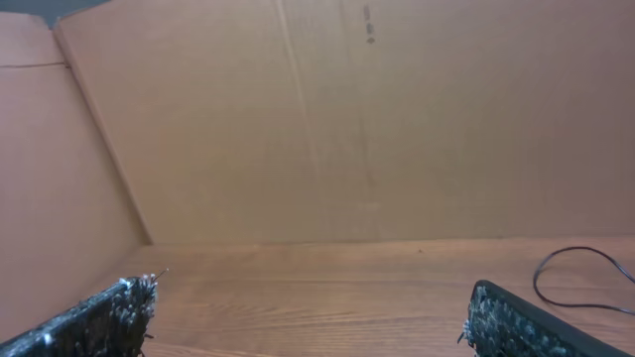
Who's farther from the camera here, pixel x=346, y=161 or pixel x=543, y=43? pixel x=346, y=161
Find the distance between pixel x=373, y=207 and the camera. 86.4 cm
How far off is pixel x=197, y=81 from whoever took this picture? 86.4 cm
